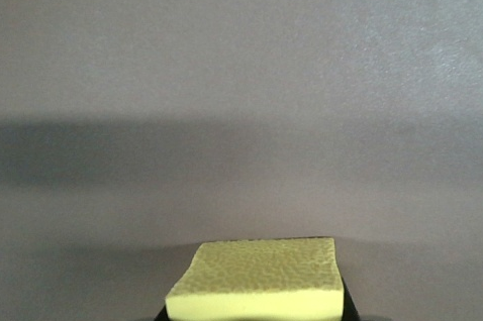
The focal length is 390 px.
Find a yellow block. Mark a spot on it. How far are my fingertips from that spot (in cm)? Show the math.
Where the fingertips would meet: pixel (263, 292), depth: about 16.4 cm
Yellow block: pixel (254, 309), depth: about 12.6 cm
Forward = object depth - fingertip depth = 12.6 - 16.4 = -3.8 cm
Right of the fingertips: about -0.1 cm
Down from the fingertips: about -0.8 cm
Distance = sqrt(forward^2 + right^2 + down^2) = sqrt((-3.8)^2 + (-0.1)^2 + (-0.8)^2) = 3.9 cm
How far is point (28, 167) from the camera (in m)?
0.171
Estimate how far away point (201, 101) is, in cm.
16.8
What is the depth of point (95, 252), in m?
0.177
